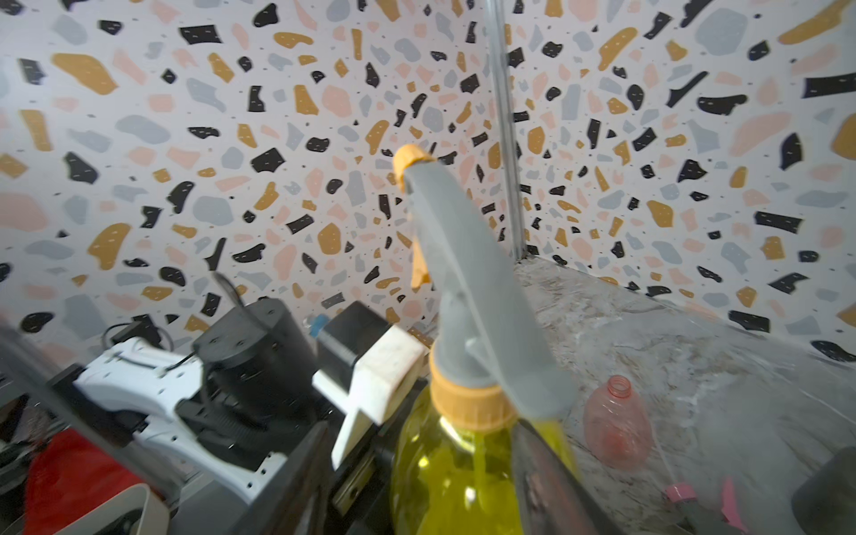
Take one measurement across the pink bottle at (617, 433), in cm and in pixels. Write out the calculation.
Physical size ~ 13.4 cm
Opposite edges: (601, 387), (631, 470)
Size in the image = sqrt((631 - 601)**2 + (470 - 387)**2) = 88 px
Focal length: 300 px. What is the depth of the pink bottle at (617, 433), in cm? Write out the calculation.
Depth = focal length * physical size / size in the image = 300 * 13.4 / 88 = 45.7 cm
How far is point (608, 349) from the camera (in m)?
0.603
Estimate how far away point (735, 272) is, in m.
0.555
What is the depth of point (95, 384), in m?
0.325
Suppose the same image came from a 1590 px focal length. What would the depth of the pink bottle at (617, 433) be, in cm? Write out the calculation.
Depth = focal length * physical size / size in the image = 1590 * 13.4 / 88 = 242.1 cm
